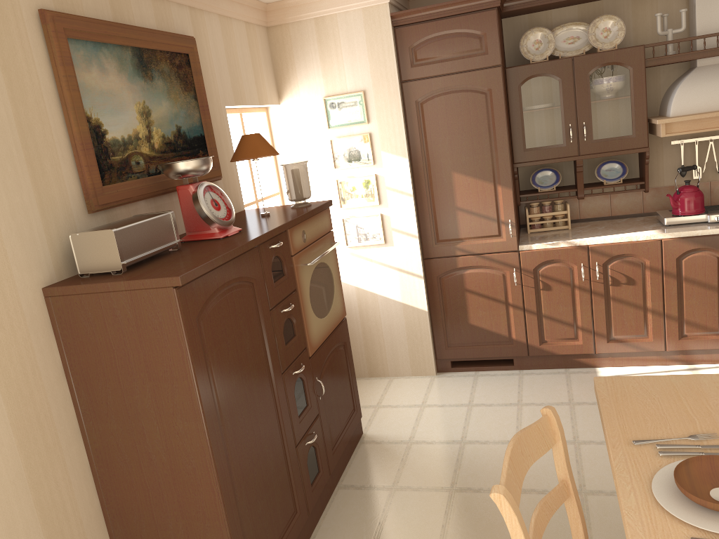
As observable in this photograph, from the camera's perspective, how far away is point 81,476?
209cm

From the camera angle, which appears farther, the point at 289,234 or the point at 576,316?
the point at 576,316

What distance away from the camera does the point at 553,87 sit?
12.7 feet

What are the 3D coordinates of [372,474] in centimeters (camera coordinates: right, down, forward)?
(7, 103, 312)

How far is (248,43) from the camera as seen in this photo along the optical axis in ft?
11.8

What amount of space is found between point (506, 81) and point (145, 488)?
123 inches

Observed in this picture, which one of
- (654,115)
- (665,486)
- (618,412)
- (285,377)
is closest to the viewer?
(665,486)

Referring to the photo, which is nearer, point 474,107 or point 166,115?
point 166,115

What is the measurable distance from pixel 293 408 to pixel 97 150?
1275mm

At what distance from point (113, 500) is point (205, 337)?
2.26ft

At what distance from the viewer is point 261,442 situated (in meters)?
2.33

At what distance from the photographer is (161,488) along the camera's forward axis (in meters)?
2.07

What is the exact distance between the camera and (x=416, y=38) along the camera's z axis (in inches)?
146

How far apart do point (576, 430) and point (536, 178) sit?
5.67 ft

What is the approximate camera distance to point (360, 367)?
432cm

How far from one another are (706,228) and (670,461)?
248 cm

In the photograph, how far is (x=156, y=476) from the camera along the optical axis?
6.77ft

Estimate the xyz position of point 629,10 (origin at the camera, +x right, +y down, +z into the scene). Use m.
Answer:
(1.69, -1.63, 3.91)

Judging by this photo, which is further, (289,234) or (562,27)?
(562,27)

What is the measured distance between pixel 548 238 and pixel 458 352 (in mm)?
949

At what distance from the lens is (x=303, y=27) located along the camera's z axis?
151 inches

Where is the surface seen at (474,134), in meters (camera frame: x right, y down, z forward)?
(0.69, -0.82, 3.76)

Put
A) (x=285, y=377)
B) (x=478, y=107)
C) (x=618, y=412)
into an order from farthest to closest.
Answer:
(x=478, y=107) > (x=285, y=377) > (x=618, y=412)
